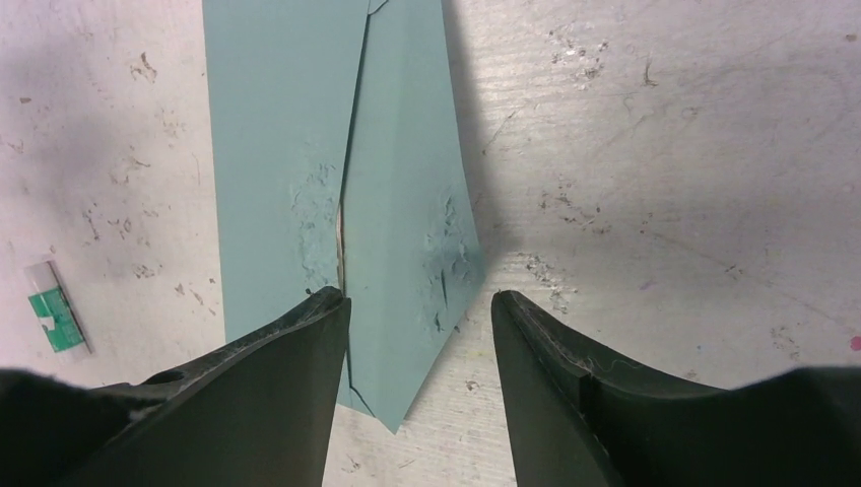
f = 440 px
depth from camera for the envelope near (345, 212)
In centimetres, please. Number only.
22
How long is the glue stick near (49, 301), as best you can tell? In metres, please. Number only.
0.08
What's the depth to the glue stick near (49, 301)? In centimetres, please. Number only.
34
